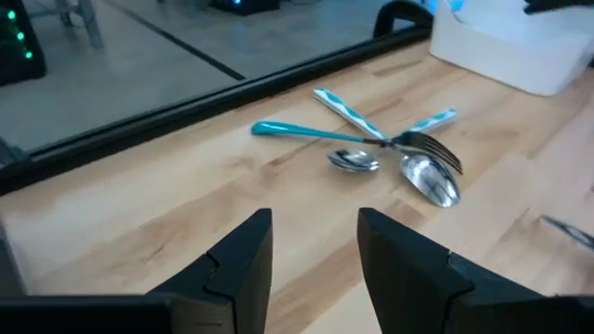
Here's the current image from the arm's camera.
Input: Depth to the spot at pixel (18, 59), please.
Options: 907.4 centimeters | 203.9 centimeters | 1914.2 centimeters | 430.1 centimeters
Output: 203.9 centimeters
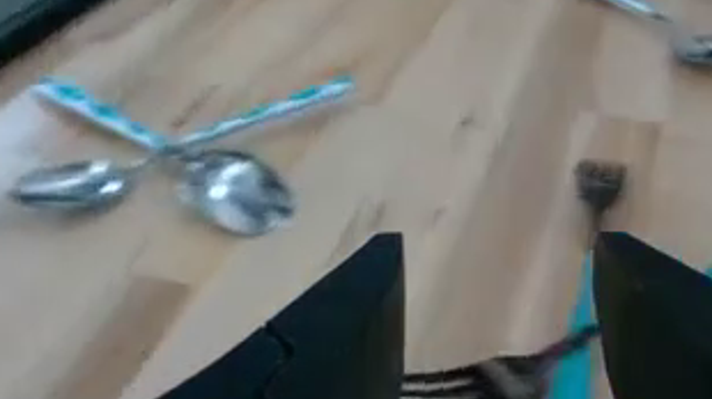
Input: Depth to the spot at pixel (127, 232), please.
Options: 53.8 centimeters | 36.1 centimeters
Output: 36.1 centimeters
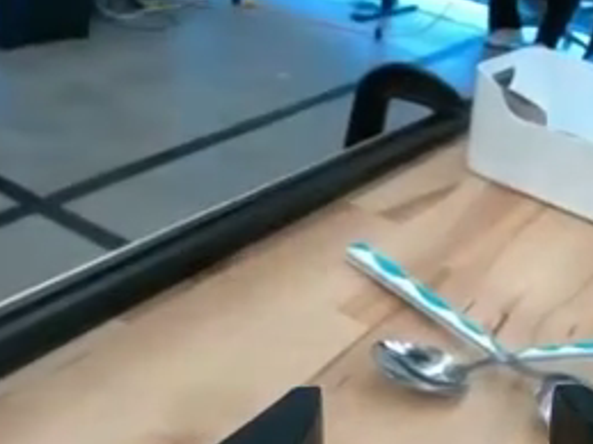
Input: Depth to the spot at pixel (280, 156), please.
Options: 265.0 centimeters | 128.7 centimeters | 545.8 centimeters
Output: 265.0 centimeters
